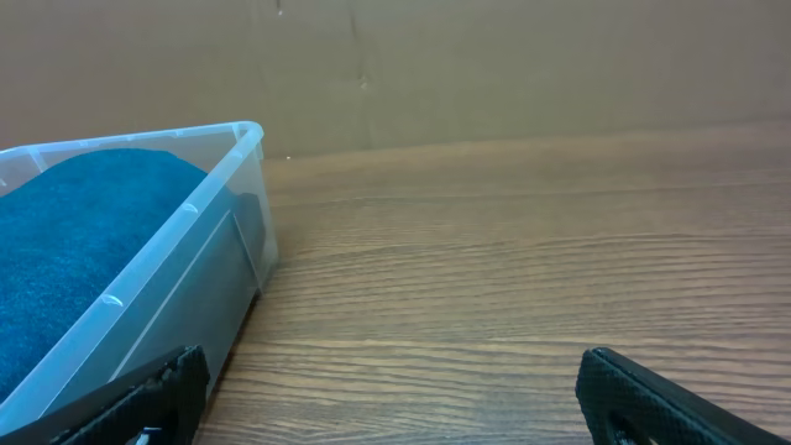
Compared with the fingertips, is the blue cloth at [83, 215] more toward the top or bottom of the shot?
Top
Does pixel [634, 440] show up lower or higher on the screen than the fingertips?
Lower
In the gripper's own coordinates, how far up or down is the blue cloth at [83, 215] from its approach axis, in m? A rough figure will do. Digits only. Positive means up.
-0.04
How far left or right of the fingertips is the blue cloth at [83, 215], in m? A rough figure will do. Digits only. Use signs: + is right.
-0.21
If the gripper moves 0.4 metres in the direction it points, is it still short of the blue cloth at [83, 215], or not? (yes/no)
No
